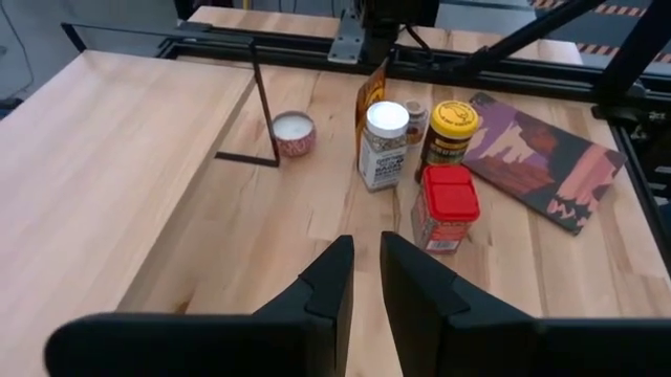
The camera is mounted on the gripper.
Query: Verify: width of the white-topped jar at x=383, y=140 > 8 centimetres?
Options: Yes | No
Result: No
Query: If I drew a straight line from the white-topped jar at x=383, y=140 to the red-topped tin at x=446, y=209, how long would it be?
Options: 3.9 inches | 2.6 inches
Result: 3.9 inches
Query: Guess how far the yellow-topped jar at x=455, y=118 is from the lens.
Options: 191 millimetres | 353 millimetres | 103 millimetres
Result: 353 millimetres
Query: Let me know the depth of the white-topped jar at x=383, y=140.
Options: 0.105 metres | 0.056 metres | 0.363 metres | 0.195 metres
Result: 0.363 metres
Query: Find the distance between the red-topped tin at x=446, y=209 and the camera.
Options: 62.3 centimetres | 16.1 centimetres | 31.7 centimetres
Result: 31.7 centimetres
